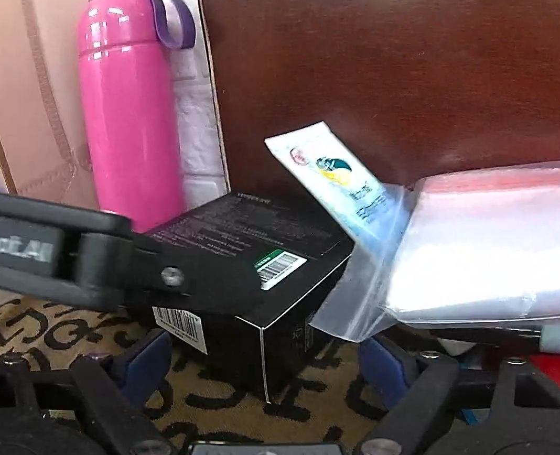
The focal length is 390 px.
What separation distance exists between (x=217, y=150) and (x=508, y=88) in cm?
18.9

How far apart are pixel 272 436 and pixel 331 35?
0.618 ft

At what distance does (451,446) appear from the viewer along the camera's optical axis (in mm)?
54

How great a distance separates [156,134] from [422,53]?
163 millimetres

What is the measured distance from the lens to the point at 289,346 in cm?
14.6

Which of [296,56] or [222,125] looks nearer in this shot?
[296,56]

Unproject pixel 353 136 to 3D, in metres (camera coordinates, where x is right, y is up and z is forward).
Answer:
(0.040, 0.049, 0.206)

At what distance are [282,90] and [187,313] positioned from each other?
134 mm

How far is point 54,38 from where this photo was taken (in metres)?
0.234

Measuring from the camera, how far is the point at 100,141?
23.1 cm

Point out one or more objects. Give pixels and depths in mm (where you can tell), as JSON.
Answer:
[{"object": "clear bag pack", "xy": [529, 238]}, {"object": "sachet", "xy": [335, 175], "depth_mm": 182}]

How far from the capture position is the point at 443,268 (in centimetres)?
11.8

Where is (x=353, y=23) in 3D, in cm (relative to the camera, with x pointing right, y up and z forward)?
(3.8, 10.3, 17.7)

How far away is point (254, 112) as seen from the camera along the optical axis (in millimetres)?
231

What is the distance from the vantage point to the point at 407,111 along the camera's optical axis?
18.4 centimetres

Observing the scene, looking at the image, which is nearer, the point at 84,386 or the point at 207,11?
the point at 84,386

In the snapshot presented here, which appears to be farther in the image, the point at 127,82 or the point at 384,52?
the point at 127,82

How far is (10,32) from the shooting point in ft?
0.665
